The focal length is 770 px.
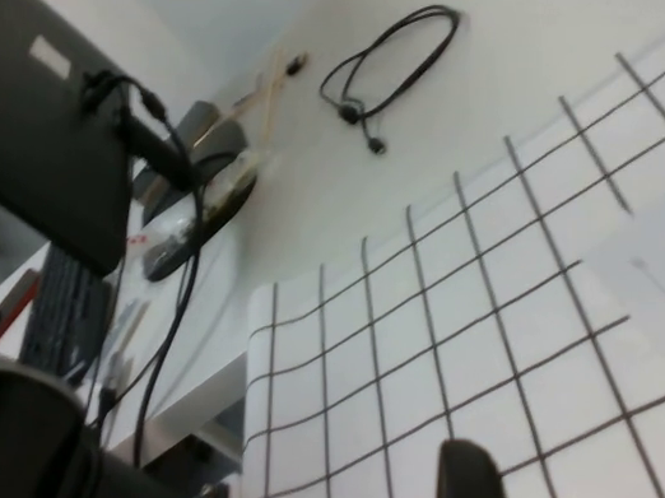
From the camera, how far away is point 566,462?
332 mm

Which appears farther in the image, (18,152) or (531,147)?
(18,152)

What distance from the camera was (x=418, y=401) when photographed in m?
0.419

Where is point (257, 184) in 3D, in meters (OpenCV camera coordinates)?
(-0.076, -0.067, 0.794)

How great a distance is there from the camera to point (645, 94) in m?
0.445

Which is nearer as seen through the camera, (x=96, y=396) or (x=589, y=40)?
(x=589, y=40)

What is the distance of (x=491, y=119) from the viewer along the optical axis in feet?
1.796

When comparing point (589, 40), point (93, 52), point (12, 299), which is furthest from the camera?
point (12, 299)

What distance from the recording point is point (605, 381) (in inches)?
13.56

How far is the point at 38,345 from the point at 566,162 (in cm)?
70.9

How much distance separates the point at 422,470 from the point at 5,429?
215 mm

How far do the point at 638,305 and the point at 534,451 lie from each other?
82 mm

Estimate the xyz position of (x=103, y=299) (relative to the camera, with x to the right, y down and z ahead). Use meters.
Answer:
(-0.267, 0.059, 0.894)

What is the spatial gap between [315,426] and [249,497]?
0.061 m

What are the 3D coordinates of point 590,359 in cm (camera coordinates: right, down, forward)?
(11.8, 5.1, 35.8)

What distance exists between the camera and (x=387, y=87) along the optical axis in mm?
704

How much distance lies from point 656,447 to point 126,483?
0.935 feet

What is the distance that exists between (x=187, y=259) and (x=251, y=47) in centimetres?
42.7

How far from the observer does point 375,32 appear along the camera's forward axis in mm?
810

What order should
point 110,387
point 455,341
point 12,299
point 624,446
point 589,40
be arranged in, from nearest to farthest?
point 624,446, point 455,341, point 589,40, point 110,387, point 12,299

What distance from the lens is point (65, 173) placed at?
65.1 cm

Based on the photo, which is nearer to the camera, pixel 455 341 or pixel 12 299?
pixel 455 341

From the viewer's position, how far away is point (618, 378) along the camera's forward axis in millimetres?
339
